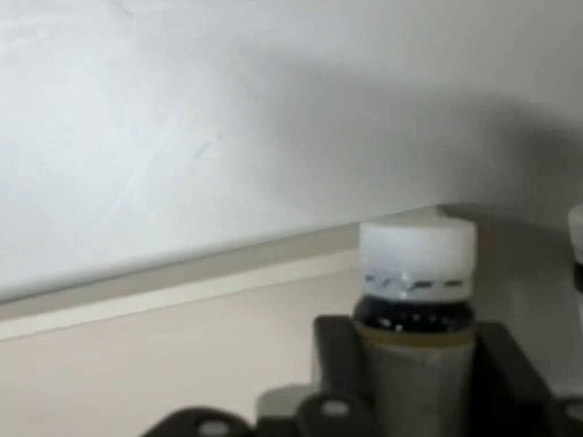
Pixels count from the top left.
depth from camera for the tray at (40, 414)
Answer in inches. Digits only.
10.9
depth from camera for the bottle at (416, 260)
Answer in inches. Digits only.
6.7
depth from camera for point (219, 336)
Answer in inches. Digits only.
10.4
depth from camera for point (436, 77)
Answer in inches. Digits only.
9.6
